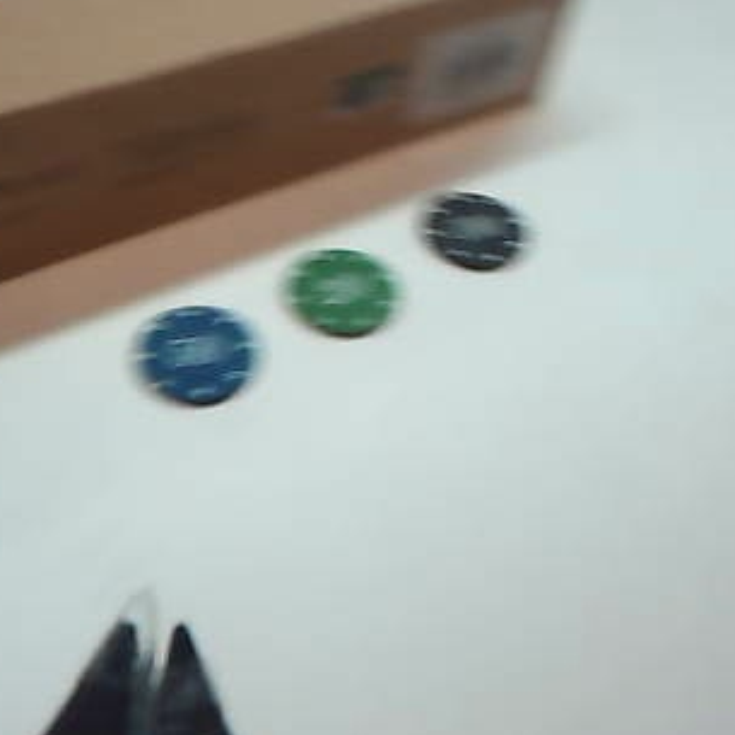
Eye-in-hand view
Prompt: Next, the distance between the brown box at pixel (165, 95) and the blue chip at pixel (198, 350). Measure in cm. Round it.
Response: 8 cm

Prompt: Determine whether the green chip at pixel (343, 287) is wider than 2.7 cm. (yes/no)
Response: yes

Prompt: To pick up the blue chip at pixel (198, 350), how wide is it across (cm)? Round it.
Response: 4 cm

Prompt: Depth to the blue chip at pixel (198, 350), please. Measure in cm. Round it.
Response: 34 cm

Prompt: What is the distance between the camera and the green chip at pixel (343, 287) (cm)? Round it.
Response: 37 cm

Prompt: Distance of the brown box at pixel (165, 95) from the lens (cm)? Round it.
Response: 35 cm

